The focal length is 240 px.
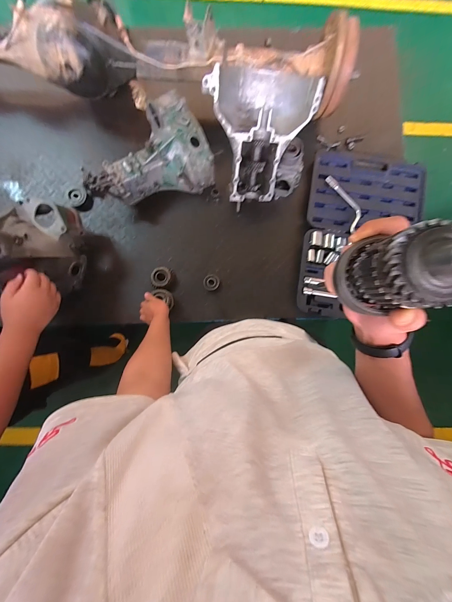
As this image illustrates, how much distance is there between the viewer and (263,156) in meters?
0.706

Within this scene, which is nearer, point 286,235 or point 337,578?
point 337,578

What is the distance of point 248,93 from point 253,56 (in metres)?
0.124

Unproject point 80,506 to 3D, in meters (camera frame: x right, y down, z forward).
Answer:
(-0.098, 0.139, 0.161)

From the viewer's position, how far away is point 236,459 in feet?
0.621

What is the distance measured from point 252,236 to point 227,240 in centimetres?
8.4

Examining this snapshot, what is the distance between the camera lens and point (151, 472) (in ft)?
0.604

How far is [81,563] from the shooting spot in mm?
140

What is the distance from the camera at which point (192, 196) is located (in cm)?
80.6

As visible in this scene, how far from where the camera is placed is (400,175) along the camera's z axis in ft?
2.605

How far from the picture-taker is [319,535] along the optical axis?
0.151 meters

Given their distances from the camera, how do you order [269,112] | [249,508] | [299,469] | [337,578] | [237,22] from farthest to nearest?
[237,22] > [269,112] > [299,469] > [249,508] > [337,578]

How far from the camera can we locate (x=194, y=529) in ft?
0.498

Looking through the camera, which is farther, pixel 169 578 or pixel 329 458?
pixel 329 458

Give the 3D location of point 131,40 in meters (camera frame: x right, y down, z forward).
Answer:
(-0.262, -0.723, 0.660)

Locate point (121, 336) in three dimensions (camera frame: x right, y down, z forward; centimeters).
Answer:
(-56.6, 19.3, 129.2)

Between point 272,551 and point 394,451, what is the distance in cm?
13.3

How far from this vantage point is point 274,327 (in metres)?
0.497

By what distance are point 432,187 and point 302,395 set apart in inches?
81.27

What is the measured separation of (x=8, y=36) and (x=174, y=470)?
3.666 ft

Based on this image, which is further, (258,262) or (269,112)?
(258,262)

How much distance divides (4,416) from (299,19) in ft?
8.313

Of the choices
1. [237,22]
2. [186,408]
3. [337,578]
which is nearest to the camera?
[337,578]
